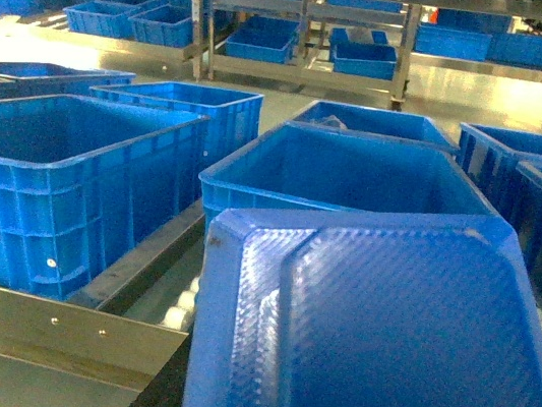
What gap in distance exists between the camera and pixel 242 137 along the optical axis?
114.1cm

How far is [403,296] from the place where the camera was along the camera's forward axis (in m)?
0.070

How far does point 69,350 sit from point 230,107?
26.20 inches

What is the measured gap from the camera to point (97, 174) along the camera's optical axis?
1.571 ft

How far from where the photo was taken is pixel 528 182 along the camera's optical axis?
0.673 meters

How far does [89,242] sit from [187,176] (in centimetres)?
27.5

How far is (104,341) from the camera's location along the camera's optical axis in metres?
0.447

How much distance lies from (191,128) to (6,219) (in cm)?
34.1

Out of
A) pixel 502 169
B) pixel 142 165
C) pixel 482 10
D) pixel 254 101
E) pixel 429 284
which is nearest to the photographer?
pixel 429 284

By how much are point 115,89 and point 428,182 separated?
2.540ft

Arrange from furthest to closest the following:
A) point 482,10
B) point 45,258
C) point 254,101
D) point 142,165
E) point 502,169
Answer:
point 254,101 → point 482,10 → point 502,169 → point 142,165 → point 45,258

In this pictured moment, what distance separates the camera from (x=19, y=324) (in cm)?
47.1

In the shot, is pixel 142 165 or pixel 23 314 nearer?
pixel 23 314

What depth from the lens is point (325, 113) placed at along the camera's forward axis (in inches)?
49.02

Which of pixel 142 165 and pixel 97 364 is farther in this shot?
pixel 142 165

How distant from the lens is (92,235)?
0.490m

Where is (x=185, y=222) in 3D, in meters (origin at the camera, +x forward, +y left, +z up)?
(0.668, 0.135, -0.030)

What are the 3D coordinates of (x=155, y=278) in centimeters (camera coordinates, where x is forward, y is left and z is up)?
(55.5, 15.3, -9.9)

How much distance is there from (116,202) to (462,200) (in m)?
0.451

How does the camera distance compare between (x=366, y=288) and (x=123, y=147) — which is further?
(x=123, y=147)

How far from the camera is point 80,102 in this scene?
33.23 inches

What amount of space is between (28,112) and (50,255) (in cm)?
43.3

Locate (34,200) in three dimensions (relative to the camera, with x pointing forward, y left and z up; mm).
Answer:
(428, 236, 2)
